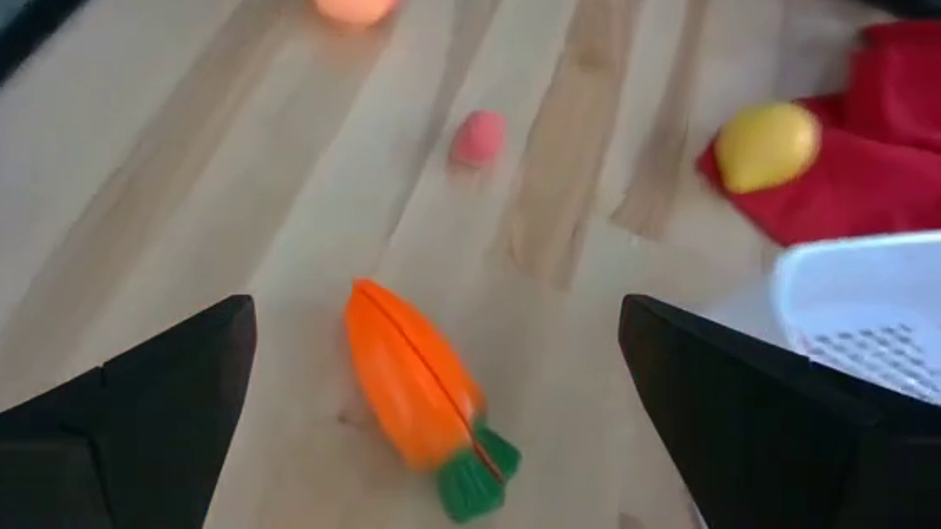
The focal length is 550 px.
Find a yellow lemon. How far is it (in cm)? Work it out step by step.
Location: (767, 141)
Opposite edges: (759, 105), (777, 185)
Apparent span = √((777 - 759)² + (185 - 105)²) = 82 px
Actual span ≈ 4.3 cm
Distance from the camera = focal length · actual span / apparent span = 550 · 4.3 / 82 = 28.8 cm
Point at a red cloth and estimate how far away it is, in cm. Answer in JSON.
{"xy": [864, 193], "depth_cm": 30.4}
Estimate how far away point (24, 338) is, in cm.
20.3
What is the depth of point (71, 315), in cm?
20.9
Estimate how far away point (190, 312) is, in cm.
21.9
